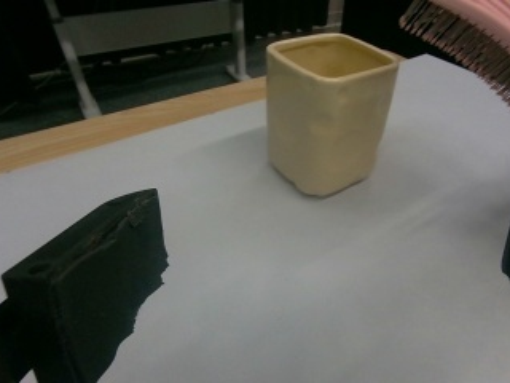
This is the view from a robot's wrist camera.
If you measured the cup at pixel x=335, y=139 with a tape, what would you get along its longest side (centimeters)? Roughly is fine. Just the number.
14

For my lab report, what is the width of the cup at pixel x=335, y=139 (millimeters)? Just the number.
98

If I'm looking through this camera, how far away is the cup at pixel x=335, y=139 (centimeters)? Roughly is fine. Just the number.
26

